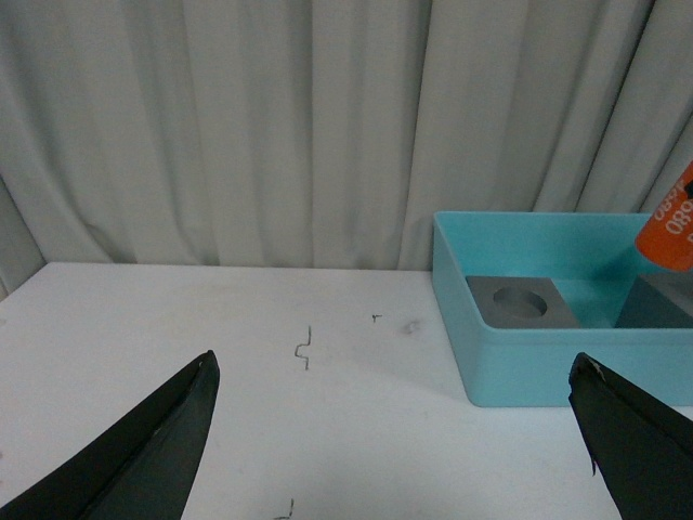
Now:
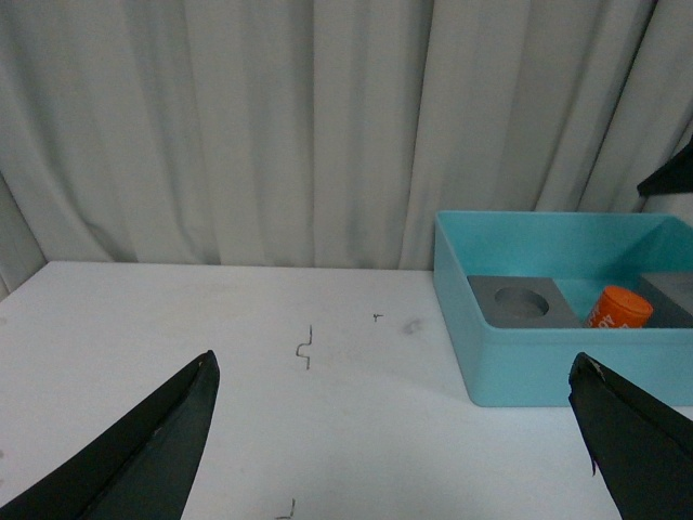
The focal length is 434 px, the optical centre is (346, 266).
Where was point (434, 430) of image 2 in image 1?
[433, 431]
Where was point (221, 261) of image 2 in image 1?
[220, 262]
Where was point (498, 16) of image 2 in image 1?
[496, 17]
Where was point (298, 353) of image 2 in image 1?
[297, 354]
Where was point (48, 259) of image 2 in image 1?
[47, 260]
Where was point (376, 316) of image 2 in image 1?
[375, 317]
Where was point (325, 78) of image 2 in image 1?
[323, 79]
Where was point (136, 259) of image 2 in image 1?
[136, 260]
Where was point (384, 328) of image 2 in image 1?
[383, 329]
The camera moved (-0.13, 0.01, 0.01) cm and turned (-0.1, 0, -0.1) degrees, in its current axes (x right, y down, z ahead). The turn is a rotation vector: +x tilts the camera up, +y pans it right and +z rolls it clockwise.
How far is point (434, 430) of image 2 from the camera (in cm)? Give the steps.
Same point in image 1: (433, 431)
Lens distortion: small
Without the rotation = (433, 431) rotated by (0.1, 0, 0.1) degrees = (433, 430)
Parallax in x = 433 - 434 = -1 px, too small to triangulate
Estimated depth ≈ 39.3 cm
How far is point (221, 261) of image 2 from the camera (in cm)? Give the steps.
Same point in image 1: (220, 262)
Lens distortion: small
Without the rotation = (220, 262) rotated by (0.1, 0, 0.1) degrees = (220, 261)
Parallax in x = 220 - 221 = -1 px, too small to triangulate
Estimated depth ≈ 61.9 cm
